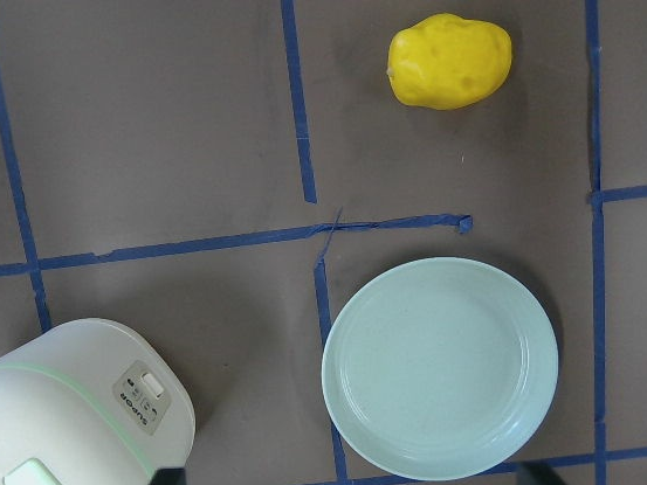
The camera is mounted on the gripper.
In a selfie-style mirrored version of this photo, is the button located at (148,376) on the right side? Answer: Yes.
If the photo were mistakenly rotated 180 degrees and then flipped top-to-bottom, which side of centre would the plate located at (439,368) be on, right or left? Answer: Left.
